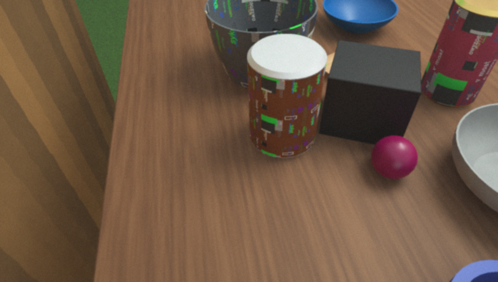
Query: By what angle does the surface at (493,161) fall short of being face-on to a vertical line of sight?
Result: 0 deg
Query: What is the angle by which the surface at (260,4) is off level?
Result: 81 deg
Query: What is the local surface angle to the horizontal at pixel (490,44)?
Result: 90 deg
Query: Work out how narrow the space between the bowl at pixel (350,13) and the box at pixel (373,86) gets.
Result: 13.2 cm
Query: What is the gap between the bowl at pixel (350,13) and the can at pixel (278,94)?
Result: 18.9 cm
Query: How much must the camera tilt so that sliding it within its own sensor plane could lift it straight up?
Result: 46 deg
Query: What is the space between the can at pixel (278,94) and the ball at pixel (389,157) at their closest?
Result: 6.1 cm
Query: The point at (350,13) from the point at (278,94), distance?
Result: 35.6 cm
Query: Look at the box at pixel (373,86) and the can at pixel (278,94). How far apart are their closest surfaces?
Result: 0.5 cm
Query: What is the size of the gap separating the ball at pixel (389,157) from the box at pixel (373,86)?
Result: 1.2 cm
